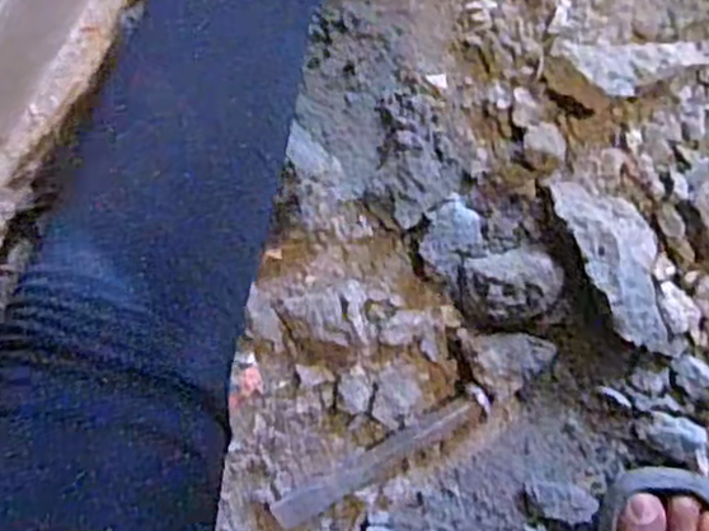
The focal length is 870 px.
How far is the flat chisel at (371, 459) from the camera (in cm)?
60.2
